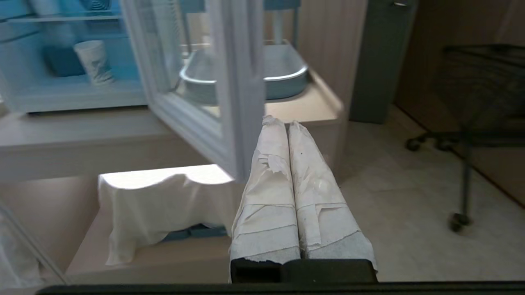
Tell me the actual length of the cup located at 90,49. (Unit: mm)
About 106 mm

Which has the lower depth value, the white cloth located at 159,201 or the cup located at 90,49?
The cup

